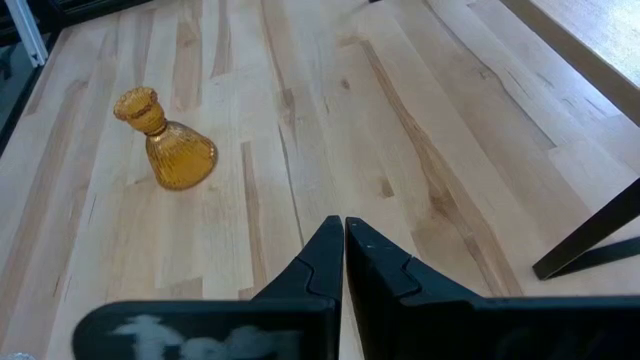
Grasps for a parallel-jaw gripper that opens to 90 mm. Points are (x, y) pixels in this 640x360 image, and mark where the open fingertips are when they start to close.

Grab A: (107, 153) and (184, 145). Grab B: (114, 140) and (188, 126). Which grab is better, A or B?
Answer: B

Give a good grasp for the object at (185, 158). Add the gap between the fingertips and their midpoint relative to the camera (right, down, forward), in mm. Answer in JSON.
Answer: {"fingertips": [[129, 149], [185, 109]], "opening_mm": 60, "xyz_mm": [-145, -46, 294]}

